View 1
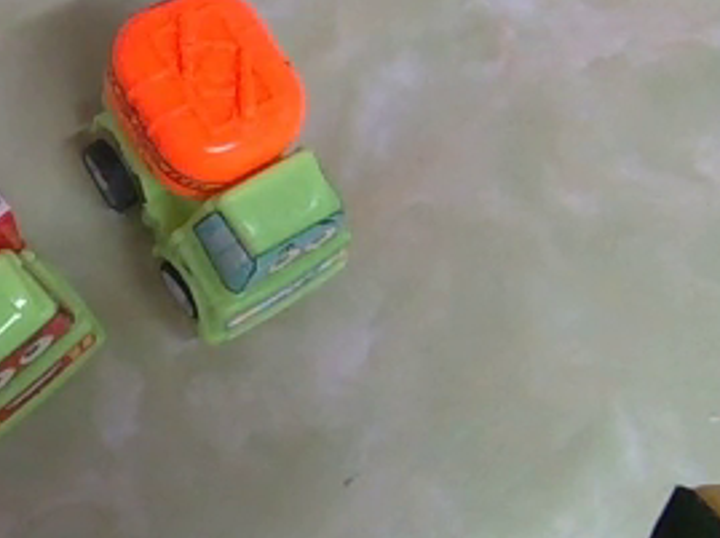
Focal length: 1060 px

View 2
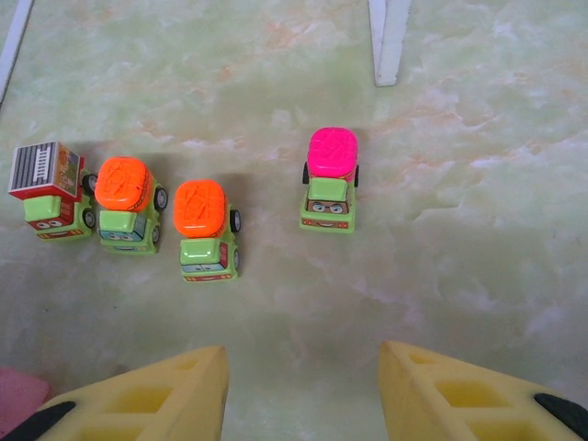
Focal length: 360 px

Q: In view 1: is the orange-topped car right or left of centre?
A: left
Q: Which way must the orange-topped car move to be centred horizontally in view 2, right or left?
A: right
